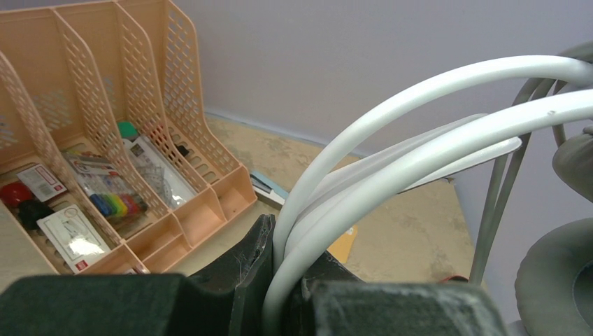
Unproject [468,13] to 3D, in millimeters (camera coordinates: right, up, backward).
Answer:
(309, 290, -549)

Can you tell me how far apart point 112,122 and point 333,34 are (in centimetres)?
42.2

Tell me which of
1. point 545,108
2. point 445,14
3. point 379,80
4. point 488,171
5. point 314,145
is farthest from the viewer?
point 488,171

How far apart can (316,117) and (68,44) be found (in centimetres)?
51.1

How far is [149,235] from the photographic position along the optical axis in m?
0.486

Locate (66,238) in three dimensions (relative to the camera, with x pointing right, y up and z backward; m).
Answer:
(-0.356, -0.103, -0.452)

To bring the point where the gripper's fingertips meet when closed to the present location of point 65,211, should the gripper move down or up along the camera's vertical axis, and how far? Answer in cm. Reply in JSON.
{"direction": "down", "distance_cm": 3.9}

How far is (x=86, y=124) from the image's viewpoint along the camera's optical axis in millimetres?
541

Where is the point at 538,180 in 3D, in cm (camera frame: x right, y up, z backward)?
(60.4, -2.6, -75.5)

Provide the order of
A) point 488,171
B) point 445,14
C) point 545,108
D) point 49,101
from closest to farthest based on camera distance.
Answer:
1. point 545,108
2. point 49,101
3. point 445,14
4. point 488,171

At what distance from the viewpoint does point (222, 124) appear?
2.427 ft

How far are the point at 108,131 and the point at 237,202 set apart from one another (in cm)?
26.9

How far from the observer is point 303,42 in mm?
600

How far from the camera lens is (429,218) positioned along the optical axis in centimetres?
84.5

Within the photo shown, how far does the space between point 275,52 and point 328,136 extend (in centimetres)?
28.5

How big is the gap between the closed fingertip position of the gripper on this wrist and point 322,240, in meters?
0.070

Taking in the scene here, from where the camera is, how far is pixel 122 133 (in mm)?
591

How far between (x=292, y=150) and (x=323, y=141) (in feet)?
0.339

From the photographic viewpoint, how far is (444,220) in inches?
34.05

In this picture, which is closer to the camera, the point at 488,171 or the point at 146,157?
the point at 146,157

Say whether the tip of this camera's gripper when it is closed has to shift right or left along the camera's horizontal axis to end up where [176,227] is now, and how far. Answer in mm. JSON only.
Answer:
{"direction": "left", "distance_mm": 202}

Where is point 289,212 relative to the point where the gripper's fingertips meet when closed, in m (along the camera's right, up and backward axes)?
(0.004, 0.011, 0.045)

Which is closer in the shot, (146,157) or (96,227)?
(96,227)

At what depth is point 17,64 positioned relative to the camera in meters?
0.399

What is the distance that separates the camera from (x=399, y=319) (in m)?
0.031

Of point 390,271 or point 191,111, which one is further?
point 390,271

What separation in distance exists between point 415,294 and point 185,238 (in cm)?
52.7
